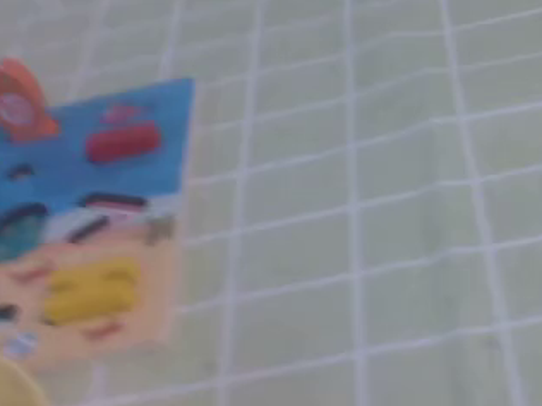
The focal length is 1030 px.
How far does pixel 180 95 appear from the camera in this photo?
50.4cm

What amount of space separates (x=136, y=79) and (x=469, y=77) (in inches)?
7.04

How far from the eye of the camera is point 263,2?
56.4 centimetres

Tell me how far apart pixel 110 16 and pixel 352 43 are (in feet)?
0.572

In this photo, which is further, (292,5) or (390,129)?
(292,5)

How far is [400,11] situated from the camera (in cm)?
50.9

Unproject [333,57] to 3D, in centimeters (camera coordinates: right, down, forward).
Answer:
(3.0, -6.8, 49.4)

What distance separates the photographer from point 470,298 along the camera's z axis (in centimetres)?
33.5

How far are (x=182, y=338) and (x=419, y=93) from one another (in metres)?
0.155

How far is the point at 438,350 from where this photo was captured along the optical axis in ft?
1.056

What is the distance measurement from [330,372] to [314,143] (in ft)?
0.449

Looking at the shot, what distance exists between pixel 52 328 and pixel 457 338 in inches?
6.11

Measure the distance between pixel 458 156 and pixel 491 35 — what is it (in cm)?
8.9

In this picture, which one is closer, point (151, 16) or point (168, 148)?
point (168, 148)

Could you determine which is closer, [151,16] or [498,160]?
[498,160]

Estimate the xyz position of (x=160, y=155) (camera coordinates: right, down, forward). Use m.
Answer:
(-0.048, -0.021, 0.465)

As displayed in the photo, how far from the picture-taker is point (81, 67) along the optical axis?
0.571 m

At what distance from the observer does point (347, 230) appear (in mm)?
387

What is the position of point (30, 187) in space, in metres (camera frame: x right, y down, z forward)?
(-0.107, -0.006, 0.477)

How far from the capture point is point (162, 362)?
361 millimetres

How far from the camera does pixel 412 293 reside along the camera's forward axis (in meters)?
0.347
